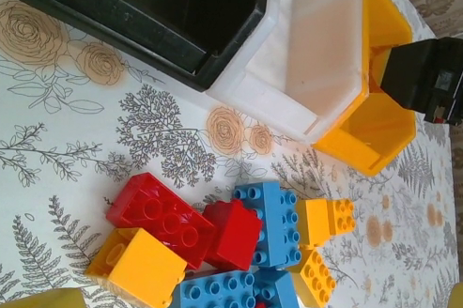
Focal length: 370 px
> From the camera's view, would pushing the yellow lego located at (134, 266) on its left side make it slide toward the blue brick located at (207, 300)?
Yes
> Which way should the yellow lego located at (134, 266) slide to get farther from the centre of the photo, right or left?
Left
